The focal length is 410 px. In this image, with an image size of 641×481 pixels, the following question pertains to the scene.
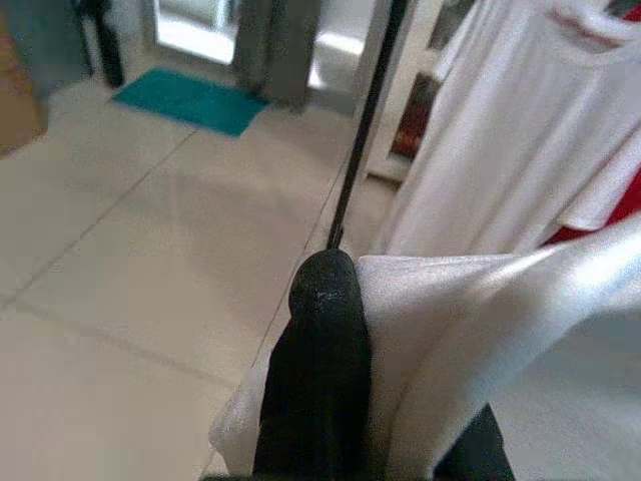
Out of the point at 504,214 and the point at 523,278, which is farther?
the point at 504,214

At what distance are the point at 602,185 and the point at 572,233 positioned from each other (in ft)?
0.398

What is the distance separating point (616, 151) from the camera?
1.868ft

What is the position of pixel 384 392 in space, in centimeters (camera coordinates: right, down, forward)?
(1.0, 2.7, 7.2)

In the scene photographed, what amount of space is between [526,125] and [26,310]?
1.070m

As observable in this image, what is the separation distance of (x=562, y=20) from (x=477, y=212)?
364 millimetres

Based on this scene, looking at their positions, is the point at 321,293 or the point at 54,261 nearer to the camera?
the point at 321,293

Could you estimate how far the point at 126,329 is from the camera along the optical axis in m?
0.896

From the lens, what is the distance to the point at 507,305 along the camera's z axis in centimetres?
7.6

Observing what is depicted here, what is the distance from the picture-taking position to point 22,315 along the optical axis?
880 mm

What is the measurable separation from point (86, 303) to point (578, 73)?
1040 millimetres

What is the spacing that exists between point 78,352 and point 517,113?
0.967 m

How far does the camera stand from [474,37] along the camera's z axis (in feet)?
2.314

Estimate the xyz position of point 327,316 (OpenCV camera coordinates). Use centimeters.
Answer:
(0.0, 1.3, 7.2)

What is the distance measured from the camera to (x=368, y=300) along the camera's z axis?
0.080 meters

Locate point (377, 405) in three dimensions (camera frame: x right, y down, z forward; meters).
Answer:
(0.009, 0.029, 0.071)

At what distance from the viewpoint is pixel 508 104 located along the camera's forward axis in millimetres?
701

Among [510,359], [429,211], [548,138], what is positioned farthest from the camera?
[429,211]

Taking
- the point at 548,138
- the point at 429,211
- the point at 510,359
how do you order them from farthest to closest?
the point at 429,211, the point at 548,138, the point at 510,359

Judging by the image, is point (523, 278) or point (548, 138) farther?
point (548, 138)

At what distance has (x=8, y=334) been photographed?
0.852 meters

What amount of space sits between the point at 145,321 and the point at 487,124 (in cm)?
81.9

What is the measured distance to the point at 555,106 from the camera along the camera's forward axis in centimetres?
63.5
